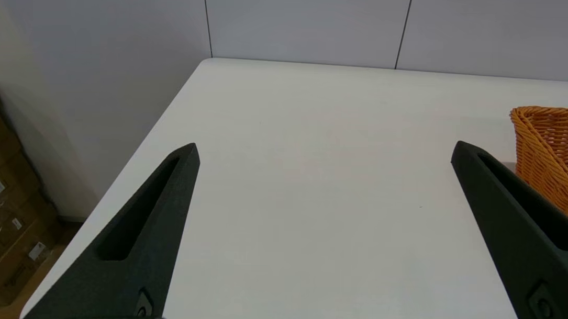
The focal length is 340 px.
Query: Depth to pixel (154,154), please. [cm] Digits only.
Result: 42.4
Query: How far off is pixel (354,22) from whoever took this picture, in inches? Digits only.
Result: 23.7
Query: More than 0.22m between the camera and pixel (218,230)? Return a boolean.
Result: true
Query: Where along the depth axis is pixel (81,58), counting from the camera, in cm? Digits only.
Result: 72.2
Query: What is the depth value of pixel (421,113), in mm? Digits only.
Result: 521
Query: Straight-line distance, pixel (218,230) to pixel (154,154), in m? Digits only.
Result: 0.153
